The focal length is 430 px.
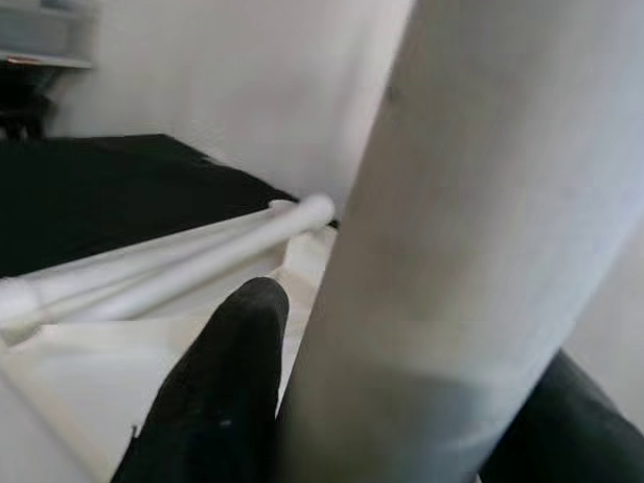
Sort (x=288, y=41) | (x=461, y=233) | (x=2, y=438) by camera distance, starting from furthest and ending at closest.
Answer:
(x=288, y=41) > (x=2, y=438) > (x=461, y=233)

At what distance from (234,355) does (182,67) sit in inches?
36.40

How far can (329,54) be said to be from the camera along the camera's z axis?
29.65 inches

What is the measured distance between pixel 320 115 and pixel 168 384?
76.8cm

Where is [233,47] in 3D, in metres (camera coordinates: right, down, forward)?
(-0.171, -0.376, 0.812)

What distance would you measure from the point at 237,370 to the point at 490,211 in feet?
0.142

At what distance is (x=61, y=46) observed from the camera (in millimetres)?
901

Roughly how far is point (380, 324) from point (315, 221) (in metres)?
0.594

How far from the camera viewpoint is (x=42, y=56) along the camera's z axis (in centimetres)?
87.1

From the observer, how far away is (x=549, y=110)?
49 millimetres

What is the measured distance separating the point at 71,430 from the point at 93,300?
0.124 meters

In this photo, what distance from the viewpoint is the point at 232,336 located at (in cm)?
7.2

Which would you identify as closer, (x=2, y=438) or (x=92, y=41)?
(x=2, y=438)

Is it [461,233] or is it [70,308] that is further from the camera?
[70,308]

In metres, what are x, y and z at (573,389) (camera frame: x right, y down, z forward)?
(0.037, 0.022, 0.062)

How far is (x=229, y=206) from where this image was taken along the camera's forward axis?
2.451 ft

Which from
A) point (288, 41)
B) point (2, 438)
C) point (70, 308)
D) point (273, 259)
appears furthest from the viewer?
point (288, 41)

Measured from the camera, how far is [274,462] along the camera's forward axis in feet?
0.223

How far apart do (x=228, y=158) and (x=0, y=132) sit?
1.766 feet

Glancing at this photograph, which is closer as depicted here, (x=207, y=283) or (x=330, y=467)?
(x=330, y=467)

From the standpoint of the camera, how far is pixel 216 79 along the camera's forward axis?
0.845 m

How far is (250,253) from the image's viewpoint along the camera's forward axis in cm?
54.2

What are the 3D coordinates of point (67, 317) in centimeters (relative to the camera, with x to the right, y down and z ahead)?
(-22.4, 6.7, 37.5)
